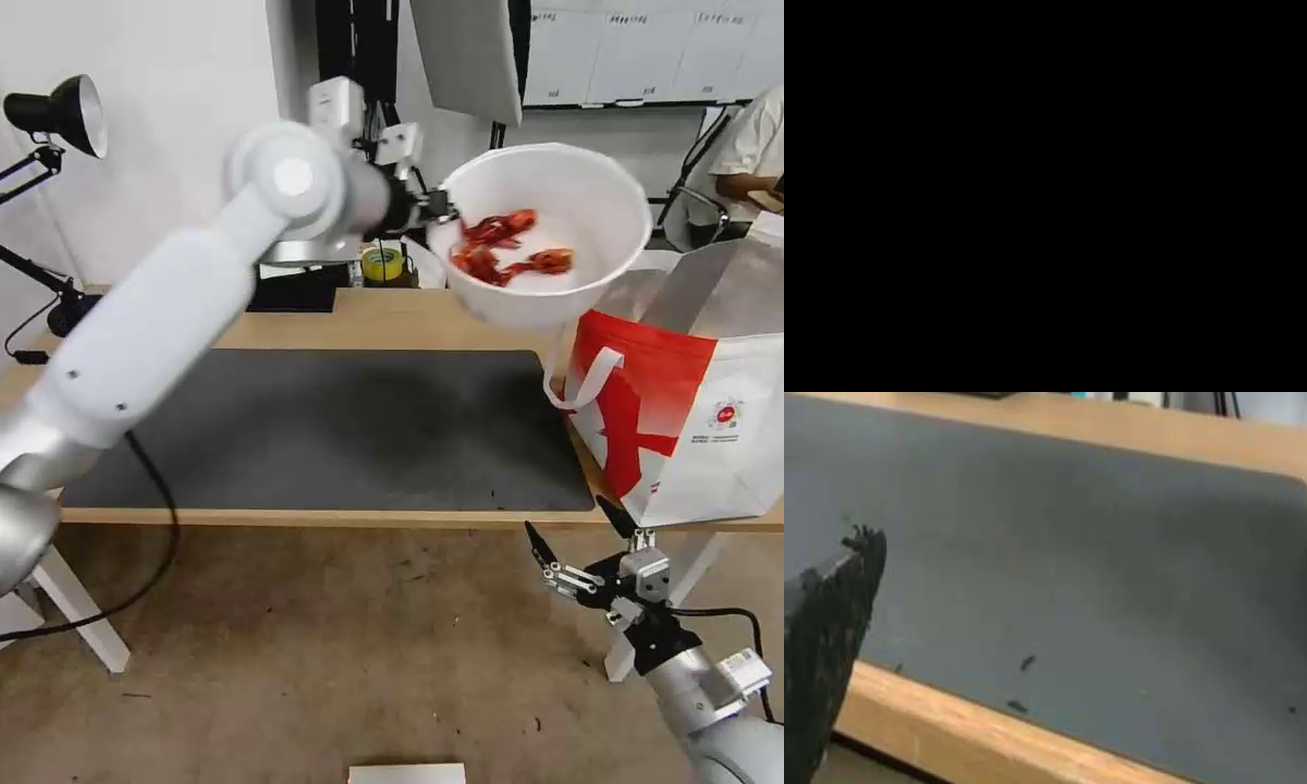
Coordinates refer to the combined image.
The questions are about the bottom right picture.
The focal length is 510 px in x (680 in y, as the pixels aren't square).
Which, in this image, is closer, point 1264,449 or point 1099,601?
point 1099,601

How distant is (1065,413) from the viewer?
2.406ft

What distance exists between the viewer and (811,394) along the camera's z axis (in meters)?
0.758

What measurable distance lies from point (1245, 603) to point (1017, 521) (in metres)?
0.186

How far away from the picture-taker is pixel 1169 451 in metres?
0.608

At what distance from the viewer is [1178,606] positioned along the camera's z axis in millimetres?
322

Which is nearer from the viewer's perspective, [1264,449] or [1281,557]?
[1281,557]

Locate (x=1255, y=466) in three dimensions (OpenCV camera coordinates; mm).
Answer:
(241, -105, 573)

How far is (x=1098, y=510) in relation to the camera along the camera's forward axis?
443 millimetres

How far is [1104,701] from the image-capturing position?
251 mm

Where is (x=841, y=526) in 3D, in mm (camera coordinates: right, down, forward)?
(-164, -38, 409)

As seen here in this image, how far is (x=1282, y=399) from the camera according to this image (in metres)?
2.918

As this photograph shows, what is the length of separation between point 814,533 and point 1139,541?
252mm

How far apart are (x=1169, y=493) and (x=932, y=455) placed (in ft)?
0.823

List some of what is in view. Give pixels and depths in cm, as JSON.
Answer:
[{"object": "dark grey mat", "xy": [974, 536], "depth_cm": 39.5}]

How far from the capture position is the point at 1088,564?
0.367 meters

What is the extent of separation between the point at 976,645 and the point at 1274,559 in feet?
0.758

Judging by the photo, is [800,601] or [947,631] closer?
[800,601]
